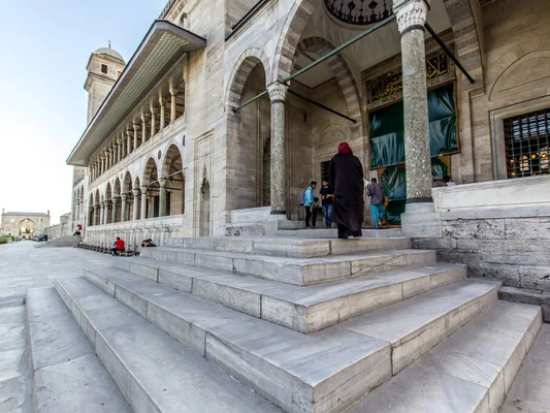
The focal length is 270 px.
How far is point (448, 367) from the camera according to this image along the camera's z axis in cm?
179

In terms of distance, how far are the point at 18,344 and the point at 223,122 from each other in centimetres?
877

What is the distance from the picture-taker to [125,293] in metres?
3.50

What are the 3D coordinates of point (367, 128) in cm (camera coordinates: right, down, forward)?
(381, -319, 1109)

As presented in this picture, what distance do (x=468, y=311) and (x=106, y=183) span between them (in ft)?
90.7

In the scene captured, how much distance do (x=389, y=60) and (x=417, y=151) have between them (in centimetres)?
731

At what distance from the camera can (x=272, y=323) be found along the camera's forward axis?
2.09m

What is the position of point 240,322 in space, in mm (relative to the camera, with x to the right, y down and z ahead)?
(-262, 900, 2126)

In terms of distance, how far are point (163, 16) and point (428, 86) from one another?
15247mm

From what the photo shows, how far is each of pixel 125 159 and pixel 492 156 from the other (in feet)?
70.7

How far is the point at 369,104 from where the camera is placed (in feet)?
36.3

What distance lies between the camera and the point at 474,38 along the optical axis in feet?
25.4

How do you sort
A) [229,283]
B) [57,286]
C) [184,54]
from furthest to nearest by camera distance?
[184,54], [57,286], [229,283]

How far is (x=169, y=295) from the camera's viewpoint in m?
3.08

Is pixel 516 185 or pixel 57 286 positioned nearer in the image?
pixel 516 185

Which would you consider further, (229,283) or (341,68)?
(341,68)

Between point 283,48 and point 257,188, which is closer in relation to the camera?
point 283,48

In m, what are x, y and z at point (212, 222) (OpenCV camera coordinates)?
(-2.43, 0.62, 10.67)

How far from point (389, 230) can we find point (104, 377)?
15.6 feet

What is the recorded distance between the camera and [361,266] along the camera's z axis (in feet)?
9.84

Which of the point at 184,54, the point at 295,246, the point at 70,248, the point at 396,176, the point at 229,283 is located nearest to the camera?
the point at 229,283

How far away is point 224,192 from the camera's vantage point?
10.1m

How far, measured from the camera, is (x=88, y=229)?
27.6m
